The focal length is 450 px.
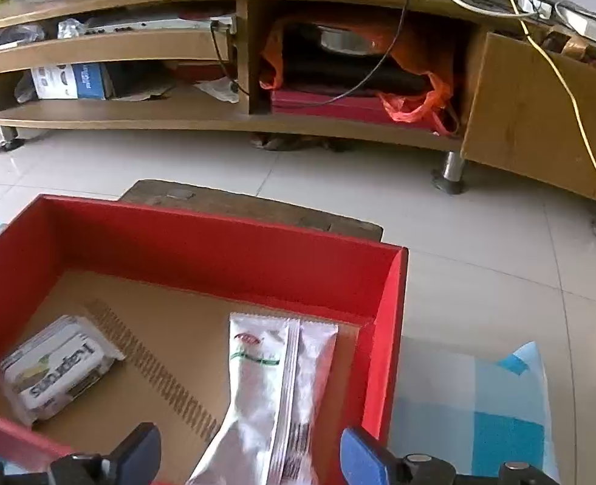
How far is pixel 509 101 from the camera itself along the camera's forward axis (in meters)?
0.662

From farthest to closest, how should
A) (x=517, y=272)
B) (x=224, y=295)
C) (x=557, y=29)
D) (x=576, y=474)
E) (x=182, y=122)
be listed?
(x=182, y=122) → (x=517, y=272) → (x=557, y=29) → (x=576, y=474) → (x=224, y=295)

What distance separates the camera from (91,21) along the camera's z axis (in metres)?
0.774

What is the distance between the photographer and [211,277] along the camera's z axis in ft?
1.064

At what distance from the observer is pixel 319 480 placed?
21.2 centimetres

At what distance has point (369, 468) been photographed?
0.098 m

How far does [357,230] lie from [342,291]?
126mm

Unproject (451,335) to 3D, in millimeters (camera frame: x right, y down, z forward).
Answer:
(230, 130, 636)

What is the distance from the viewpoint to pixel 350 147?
3.253ft

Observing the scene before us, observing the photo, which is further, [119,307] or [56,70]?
[56,70]

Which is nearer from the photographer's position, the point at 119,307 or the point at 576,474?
the point at 119,307

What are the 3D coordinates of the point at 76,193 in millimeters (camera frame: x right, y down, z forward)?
(-461, -120, 880)

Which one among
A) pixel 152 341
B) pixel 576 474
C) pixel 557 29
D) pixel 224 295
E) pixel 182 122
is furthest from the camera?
pixel 182 122

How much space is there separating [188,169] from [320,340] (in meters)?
0.715

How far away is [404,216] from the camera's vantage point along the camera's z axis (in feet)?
2.727

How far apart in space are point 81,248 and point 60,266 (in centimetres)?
2.8

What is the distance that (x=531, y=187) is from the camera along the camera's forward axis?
0.942 meters

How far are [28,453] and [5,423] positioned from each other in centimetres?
2.2

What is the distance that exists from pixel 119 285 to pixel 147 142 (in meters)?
0.761

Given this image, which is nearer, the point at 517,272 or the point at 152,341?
the point at 152,341

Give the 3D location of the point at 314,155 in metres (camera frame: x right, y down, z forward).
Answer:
(0.037, -0.187, 0.964)

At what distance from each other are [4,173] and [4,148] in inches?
5.39

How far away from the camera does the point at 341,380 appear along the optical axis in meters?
0.272
